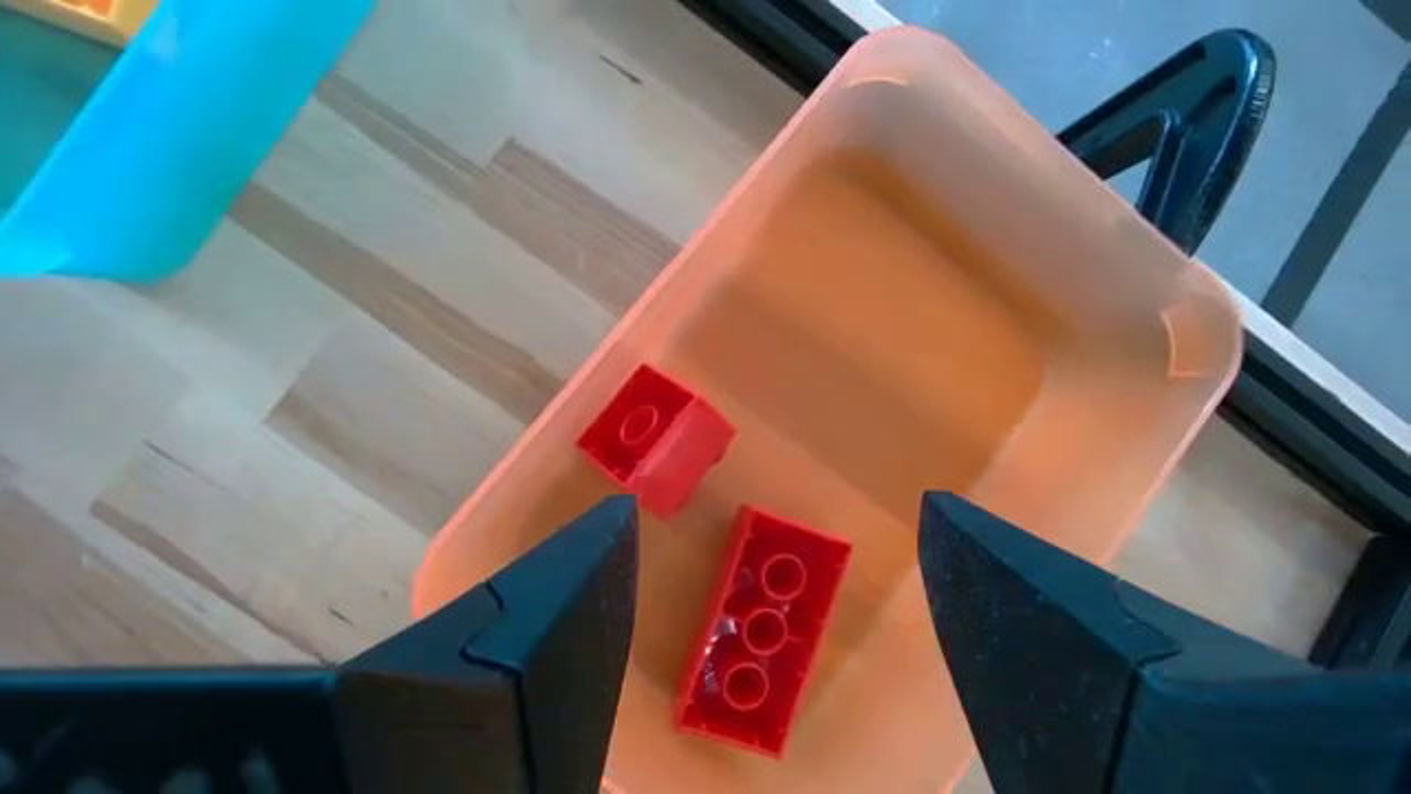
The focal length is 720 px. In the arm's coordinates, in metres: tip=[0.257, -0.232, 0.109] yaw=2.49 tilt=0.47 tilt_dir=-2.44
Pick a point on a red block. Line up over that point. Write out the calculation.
Red block: pixel (752, 660)
Spot straight below the gripper: (712, 496)
Error right in the picture: about 0.010 m
Error up in the picture: about -0.046 m
Picture right, in the arm's axes = (cos(yaw), sin(yaw)) = (cos(2.49), sin(2.49)) = (-0.795, 0.606)
Picture up, in the arm's axes = (-sin(yaw), cos(yaw)) = (-0.606, -0.795)
Move = error right * picture right + error up * picture up = 0.010 * (-0.795, 0.606) + (-0.046) * (-0.606, -0.795) = (0.020, 0.043) m
New position = tip + move = (0.257, -0.232) + (0.020, 0.043) = (0.277, -0.189) m
Length of the move = sqrt(0.020^2 + 0.043^2) = 0.047 m
Lined up to begin with (within 0.02 m)? 0.047 >= 0.02, so no
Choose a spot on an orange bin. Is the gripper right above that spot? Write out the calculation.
Orange bin: pixel (929, 312)
Spot straight below the gripper: (712, 496)
Error right in the picture: about 0.072 m
Error up in the picture: about 0.060 m
Picture right, in the arm's axes = (cos(yaw), sin(yaw)) = (cos(2.49), sin(2.49)) = (-0.795, 0.606)
Picture up, in the arm's axes = (-sin(yaw), cos(yaw)) = (-0.606, -0.795)
Move = error right * picture right + error up * picture up = 0.072 * (-0.795, 0.606) + 0.060 * (-0.606, -0.795) = (-0.094, -0.004) m
New position = tip + move = (0.257, -0.232) + (-0.094, -0.004) = (0.163, -0.236) m
Length of the move = sqrt((-0.094)^2 + (-0.004)^2) = 0.094 m
Lined up (within 0.02 m)? 0.094 >= 0.02, so no
